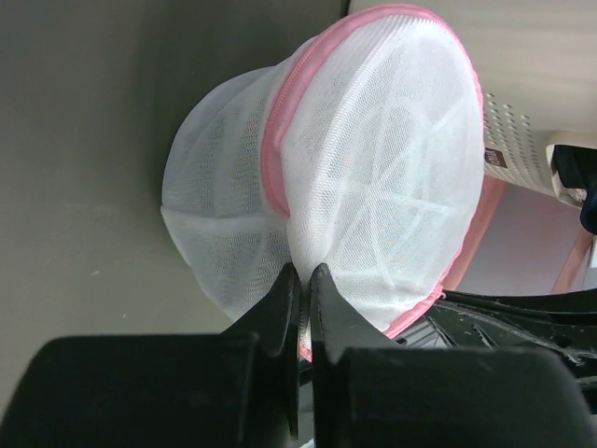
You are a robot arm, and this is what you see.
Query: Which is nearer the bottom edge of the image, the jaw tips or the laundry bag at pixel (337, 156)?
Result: the jaw tips
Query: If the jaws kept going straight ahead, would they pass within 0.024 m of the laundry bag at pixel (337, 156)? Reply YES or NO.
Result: NO
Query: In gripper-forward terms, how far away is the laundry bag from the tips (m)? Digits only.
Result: 0.023
